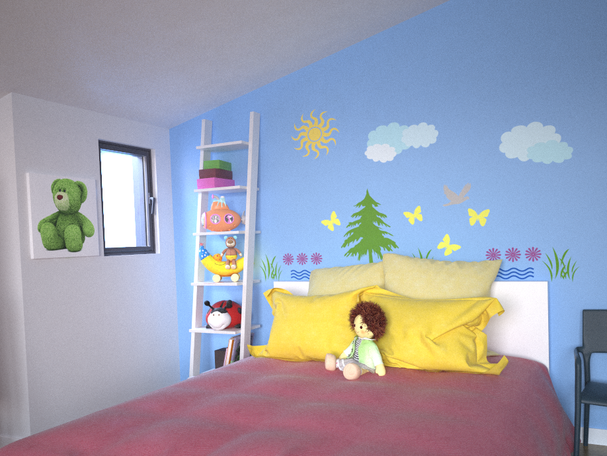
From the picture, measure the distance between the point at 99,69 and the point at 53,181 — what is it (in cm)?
65

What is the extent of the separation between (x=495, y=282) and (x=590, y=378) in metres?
0.65

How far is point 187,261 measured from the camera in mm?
3967

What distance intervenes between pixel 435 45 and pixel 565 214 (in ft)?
3.69

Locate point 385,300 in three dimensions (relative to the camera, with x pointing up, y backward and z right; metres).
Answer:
(-0.34, -2.71, 0.38)

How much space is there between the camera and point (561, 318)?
2.92 meters

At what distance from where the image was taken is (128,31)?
268 cm

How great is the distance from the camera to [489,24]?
3.10 m

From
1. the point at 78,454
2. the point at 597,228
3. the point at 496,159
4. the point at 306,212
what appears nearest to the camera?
the point at 78,454

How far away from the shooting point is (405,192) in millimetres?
3288

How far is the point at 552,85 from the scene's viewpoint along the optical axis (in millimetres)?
2959

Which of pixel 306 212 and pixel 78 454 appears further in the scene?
pixel 306 212

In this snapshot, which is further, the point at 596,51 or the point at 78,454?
the point at 596,51

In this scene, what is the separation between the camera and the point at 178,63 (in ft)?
10.2

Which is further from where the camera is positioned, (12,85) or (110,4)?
(12,85)

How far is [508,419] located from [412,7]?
2174mm

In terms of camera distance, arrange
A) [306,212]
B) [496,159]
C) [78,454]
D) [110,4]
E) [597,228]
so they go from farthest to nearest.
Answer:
[306,212]
[496,159]
[597,228]
[110,4]
[78,454]

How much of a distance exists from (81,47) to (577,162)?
2.41 meters

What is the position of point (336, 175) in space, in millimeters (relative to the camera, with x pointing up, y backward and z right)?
(309, -3475, 196)

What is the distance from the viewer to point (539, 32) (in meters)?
2.99

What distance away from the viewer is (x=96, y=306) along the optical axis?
3.36m

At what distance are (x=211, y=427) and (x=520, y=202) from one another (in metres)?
1.99

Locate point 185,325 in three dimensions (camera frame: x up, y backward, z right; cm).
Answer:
(-67, -398, -81)
